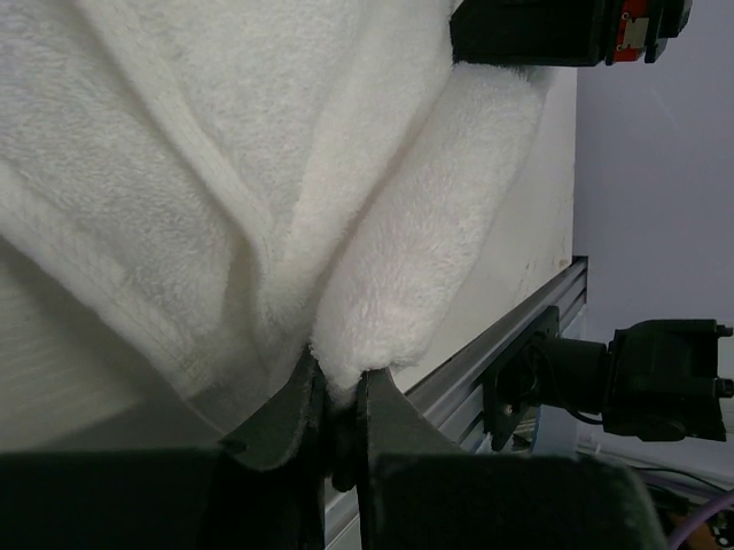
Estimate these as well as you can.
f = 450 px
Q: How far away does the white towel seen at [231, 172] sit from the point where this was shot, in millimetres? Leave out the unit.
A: 124
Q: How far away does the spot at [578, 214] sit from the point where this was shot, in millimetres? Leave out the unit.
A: 639
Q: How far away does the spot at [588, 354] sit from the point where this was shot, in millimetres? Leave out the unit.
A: 373
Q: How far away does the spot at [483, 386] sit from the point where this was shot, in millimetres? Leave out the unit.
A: 338
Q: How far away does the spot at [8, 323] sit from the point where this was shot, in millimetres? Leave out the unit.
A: 96
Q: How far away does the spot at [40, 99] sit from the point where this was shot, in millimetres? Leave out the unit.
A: 88
